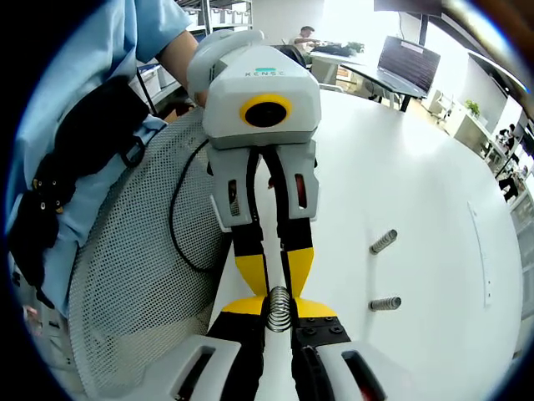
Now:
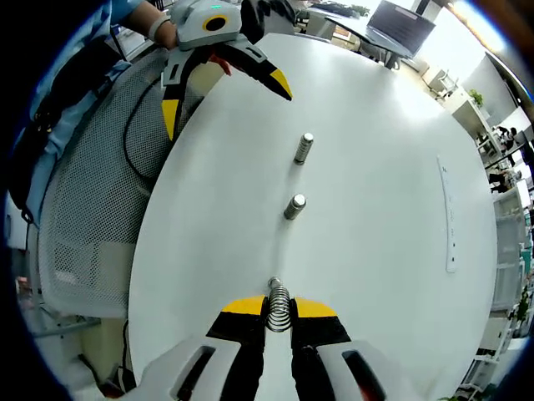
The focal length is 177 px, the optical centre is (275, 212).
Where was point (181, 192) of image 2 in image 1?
hidden
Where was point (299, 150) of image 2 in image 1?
[378, 242]
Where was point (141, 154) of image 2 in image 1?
[193, 242]
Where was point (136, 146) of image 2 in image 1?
[186, 232]
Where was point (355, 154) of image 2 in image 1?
[414, 228]
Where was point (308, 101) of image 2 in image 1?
[365, 175]
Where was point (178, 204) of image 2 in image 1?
hidden
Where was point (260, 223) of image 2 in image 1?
[350, 318]
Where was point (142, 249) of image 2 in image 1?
hidden
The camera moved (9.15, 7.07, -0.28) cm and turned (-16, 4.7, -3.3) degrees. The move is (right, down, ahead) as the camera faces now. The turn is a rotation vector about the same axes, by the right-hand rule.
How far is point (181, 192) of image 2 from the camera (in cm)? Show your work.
In image 1: hidden, so can't triangulate
Depth by eye ≈ 22.6 cm
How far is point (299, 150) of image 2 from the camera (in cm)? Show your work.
In image 1: (378, 242)
Lens distortion: too large to triangulate
Depth by eye ≈ 22.3 cm
